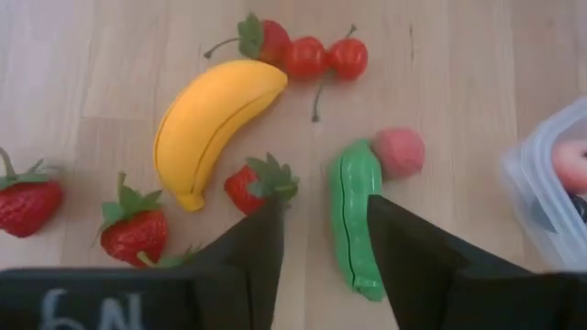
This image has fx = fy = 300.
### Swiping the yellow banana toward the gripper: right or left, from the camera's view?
right

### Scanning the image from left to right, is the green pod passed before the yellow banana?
no

